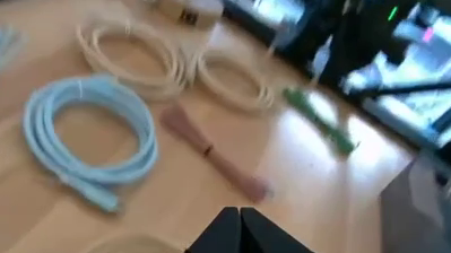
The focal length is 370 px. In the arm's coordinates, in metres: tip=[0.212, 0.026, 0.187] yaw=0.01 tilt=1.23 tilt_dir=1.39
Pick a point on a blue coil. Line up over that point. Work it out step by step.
Blue coil: at (87, 134)
Spot straight below the gripper: below the picture
Offset right in the picture ≈ -0.047 m
Offset up in the picture ≈ 0.225 m
Picture right, in the arm's axes = (cos(yaw), sin(yaw)) = (cos(0.01), sin(0.01)) = (1.000, 0.010)
Picture up, in the arm's axes = (-sin(yaw), cos(yaw)) = (-0.010, 1.000)
Move = offset right × picture right + offset up × picture up = -0.047 × (1.000, 0.010) + 0.225 × (-0.010, 1.000) = (-0.049, 0.225) m
New position = tip + move = (0.212, 0.026) + (-0.049, 0.225) = (0.163, 0.251) m
Length of the move = √((-0.049)² + 0.225²) = 0.230 m
Already lined up (within 0.02 m)? 0.230 ≥ 0.02, so no
